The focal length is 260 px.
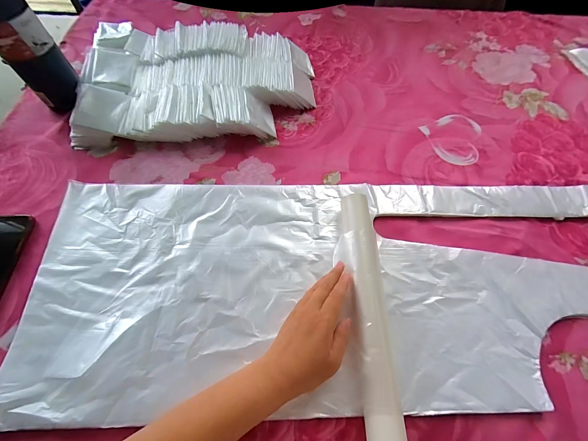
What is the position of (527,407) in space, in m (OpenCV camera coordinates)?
(0.261, 0.209, 0.296)

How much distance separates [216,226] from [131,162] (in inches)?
7.84

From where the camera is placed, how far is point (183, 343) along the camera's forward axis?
1.042ft

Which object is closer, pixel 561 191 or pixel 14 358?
pixel 14 358

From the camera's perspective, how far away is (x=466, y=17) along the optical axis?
2.230ft

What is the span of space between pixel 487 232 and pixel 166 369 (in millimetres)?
482

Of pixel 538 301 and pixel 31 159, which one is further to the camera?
pixel 31 159

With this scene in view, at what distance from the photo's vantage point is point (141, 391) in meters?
0.296

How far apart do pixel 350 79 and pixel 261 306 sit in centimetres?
49.5

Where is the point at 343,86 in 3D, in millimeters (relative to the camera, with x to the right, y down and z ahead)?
(103, -279, 550)

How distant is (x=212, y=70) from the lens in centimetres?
48.5

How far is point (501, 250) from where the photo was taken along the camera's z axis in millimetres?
392

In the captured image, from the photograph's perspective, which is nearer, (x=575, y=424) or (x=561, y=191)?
(x=575, y=424)

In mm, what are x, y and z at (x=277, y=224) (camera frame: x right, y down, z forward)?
(-24, 6, 396)

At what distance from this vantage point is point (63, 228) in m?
0.373

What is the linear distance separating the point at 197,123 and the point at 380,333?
41.3cm

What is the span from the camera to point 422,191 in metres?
0.423

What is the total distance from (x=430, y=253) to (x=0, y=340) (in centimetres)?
55.9

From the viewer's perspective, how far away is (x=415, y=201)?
1.359ft

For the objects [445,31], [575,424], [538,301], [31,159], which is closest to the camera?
[575,424]

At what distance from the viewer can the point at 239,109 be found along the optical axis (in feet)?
1.474

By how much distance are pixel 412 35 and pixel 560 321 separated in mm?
641

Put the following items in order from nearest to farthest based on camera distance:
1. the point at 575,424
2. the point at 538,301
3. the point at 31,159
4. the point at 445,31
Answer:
the point at 575,424
the point at 538,301
the point at 31,159
the point at 445,31
